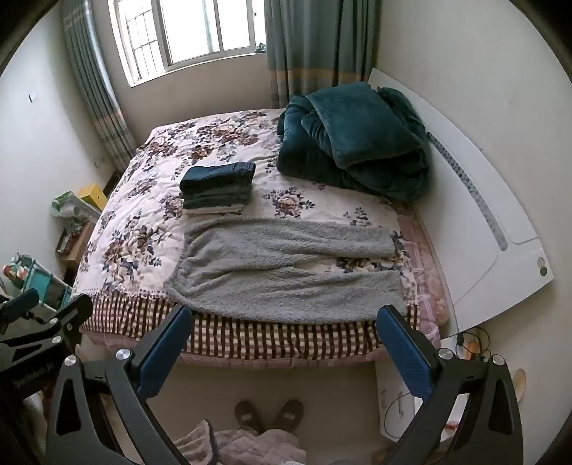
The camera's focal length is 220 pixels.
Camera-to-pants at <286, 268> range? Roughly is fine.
80 centimetres.

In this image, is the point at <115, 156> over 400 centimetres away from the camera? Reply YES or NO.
NO.

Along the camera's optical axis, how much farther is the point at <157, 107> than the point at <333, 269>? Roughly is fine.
78 centimetres.

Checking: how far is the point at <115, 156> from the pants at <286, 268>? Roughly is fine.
240 centimetres.

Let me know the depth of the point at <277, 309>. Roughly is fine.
71 centimetres.

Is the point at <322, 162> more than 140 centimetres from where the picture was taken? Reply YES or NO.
NO.

